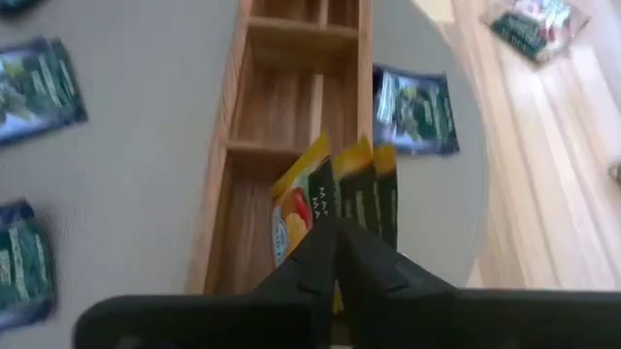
What's the depth of the orange tea packet at (298, 209) in this frame, in cm?
=> around 14.4 centimeters
Any idea how far the orange tea packet at (298, 209) is from point (414, 34), in cm?
=> around 18.6 centimeters
between point (320, 177) and point (395, 97) which is further from camera
=> point (395, 97)
I'm trying to figure out if point (198, 201) or point (428, 33) is closer to the camera. Which?
=> point (198, 201)
How far is point (414, 34) from where the picture was taken, in cm?
=> around 24.7 centimeters
I want to know how far point (21, 252) is from the camera. Measure in cm.
=> around 16.1 centimeters
